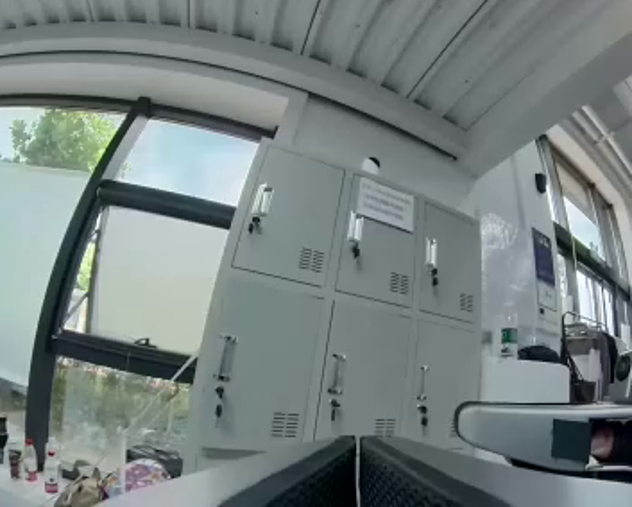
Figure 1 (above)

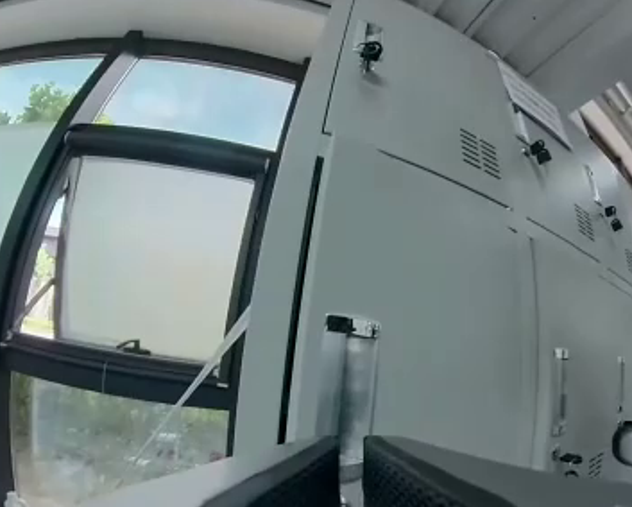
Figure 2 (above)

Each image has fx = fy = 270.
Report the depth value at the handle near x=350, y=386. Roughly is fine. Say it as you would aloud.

Sixteen centimetres

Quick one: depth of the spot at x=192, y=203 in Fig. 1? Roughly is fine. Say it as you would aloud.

One hundred forty-nine centimetres

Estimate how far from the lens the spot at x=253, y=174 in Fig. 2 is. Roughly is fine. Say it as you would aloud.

One hundred nine centimetres

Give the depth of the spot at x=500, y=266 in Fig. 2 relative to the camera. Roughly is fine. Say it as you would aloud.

Twenty-six centimetres

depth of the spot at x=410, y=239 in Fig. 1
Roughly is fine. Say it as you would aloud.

Ninety centimetres

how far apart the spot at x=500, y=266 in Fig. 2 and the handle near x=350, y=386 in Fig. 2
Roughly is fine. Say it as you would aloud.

Twenty-two centimetres

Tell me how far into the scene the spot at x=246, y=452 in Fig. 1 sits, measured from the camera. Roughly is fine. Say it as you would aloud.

Fifty-four centimetres

